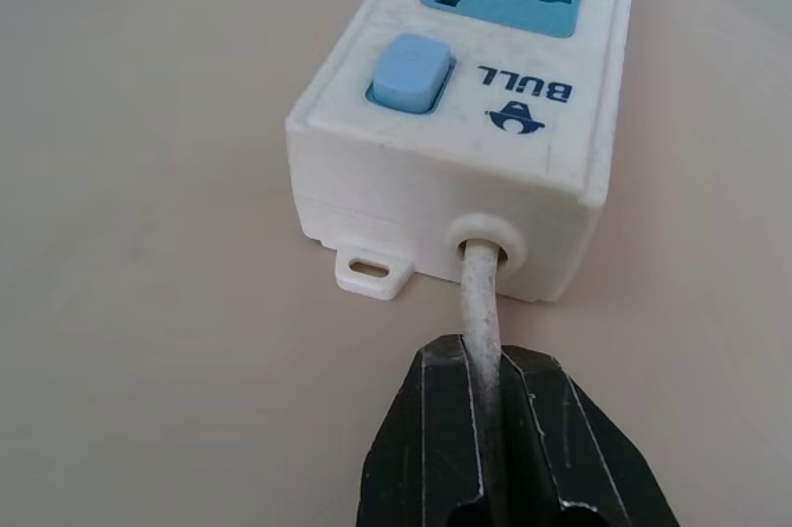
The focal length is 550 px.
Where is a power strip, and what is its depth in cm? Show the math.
Location: (472, 111)
Edges: (286, 133), (613, 136)
Apparent size = sqrt((613 - 286)^2 + (136 - 133)^2) = 327 px
True size ≈ 6.4 cm
Distance = focal length * true size / apparent size = 550 * 6.4 / 327 = 10.8 cm
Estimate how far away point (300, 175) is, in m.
0.106
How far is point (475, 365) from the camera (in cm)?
9.0
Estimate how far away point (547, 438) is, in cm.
6.6
